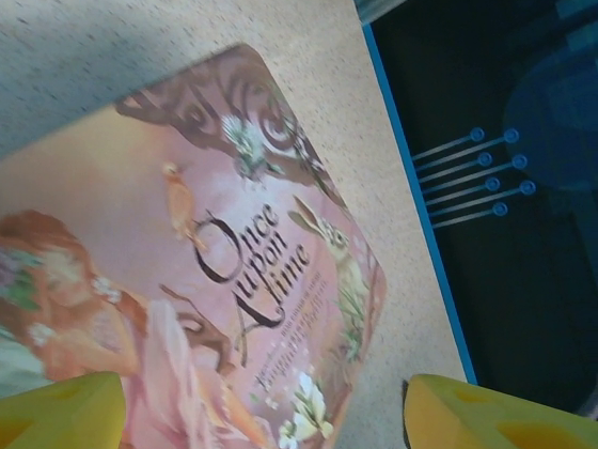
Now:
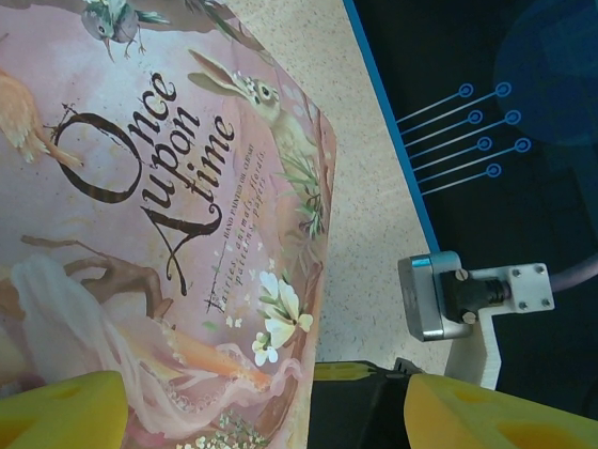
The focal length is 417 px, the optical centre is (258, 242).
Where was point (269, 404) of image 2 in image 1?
moved
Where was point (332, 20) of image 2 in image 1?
[357, 67]
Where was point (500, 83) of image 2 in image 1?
[508, 130]
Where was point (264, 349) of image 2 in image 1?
moved
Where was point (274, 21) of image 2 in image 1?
[307, 69]
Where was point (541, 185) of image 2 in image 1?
[544, 225]
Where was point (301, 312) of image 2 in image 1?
moved
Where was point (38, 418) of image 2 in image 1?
on the gripper
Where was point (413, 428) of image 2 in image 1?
on the gripper
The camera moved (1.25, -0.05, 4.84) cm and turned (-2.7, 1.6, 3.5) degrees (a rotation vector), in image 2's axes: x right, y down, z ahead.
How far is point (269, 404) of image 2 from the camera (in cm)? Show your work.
Match in image 1: it moved, so can't triangulate
Depth by eye ≈ 14.6 cm
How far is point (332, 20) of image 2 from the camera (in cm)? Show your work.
Match in image 1: (357, 67)
Lens distortion: small
Corrected for the turn = (357, 67) rotated by (2.7, -1.6, -3.5) degrees = (335, 39)
Shift in y = 39 − 20 = 19 px
Pixels from centre = 39 − 242 = -203 px
Depth = (focal length × move down − pixels from centre × move ahead) ÷ shift = (417 × (-0.05) − (-203) × 4.84) ÷ 19 = (-20.85 − (-982.52)) ÷ 19 = 961.67 ÷ 19 = 50.6 cm
